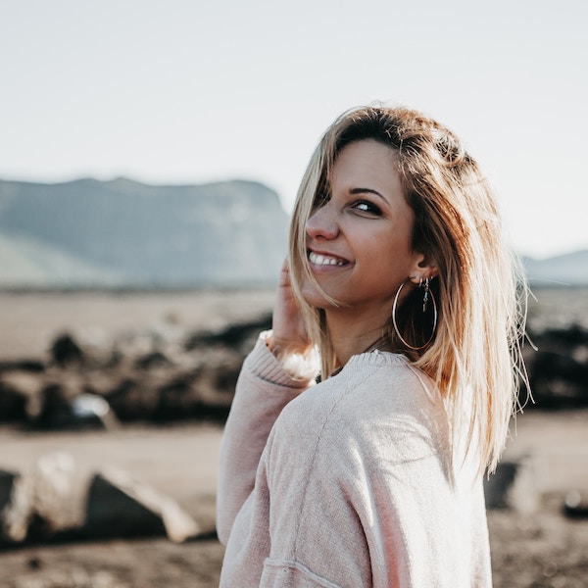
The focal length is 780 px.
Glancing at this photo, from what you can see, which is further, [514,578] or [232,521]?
[514,578]

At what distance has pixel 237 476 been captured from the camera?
186cm

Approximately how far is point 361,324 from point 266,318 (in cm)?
1863

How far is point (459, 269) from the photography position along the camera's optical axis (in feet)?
5.03

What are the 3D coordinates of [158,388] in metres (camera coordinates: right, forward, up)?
(-1.97, 11.27, -1.37)

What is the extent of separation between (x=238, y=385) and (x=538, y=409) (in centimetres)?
992

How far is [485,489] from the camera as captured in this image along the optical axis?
6152mm

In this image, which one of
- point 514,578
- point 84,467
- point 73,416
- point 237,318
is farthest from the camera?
point 237,318

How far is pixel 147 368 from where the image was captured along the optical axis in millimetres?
13750

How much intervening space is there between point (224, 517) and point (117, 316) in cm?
4410

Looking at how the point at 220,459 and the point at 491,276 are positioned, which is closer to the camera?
the point at 491,276

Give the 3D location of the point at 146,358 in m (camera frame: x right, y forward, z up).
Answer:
(-2.78, 14.59, -1.21)

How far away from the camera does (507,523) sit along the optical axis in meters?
5.82

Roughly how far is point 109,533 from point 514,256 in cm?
464

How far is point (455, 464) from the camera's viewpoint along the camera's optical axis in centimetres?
147

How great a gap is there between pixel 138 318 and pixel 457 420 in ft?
139

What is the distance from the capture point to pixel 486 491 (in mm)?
6207

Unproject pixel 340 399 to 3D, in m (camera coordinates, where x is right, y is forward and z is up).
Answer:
(0.08, 1.28, -0.17)

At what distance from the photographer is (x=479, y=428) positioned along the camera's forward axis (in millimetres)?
1542

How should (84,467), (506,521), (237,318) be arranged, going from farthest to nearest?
(237,318) > (84,467) > (506,521)

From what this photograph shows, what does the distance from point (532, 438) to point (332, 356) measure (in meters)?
8.36

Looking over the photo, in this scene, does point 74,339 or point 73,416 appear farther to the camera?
point 74,339

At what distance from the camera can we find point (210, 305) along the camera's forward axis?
183 ft
